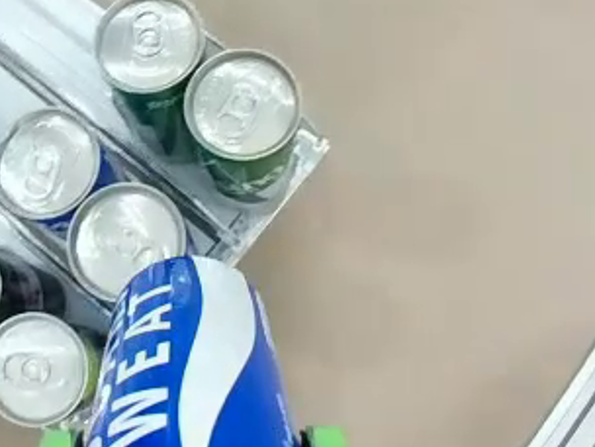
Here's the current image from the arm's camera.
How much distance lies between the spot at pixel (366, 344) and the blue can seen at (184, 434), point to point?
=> Approximately 32.2 cm
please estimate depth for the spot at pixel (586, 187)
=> Approximately 46.0 cm
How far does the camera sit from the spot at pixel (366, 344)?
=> Approximately 43.4 cm
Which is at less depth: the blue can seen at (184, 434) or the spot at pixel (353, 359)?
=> The blue can seen at (184, 434)
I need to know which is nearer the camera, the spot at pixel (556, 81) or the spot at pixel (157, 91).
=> The spot at pixel (157, 91)
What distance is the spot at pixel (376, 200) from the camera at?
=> Approximately 44.9 cm
